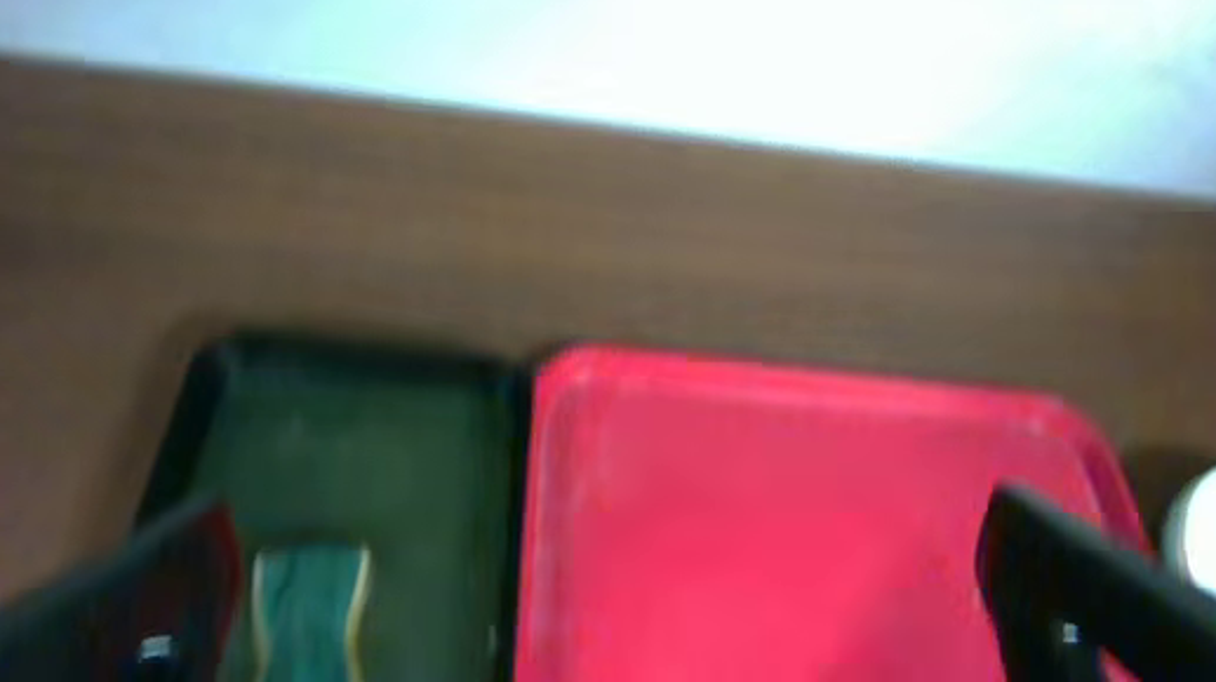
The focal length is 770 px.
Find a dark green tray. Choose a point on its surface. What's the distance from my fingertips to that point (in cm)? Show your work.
Where the fingertips would meet: pixel (606, 530), depth ~ 9.5 cm
Dark green tray: pixel (353, 443), depth ~ 43.8 cm
Ahead = object depth - fingertip depth = 43.8 - 9.5 = 34.3 cm
Right of the fingertips ~ -14.9 cm
Down from the fingertips ~ 7.2 cm
Total distance = sqrt(ahead**2 + right**2 + down**2) = sqrt(34.3**2 + (-14.9)**2 + 7.2**2) = 38.1 cm
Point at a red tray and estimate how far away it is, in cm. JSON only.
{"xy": [760, 495], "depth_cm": 47.5}
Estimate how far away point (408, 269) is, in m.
0.519
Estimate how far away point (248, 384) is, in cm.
44.5
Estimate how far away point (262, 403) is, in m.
0.441
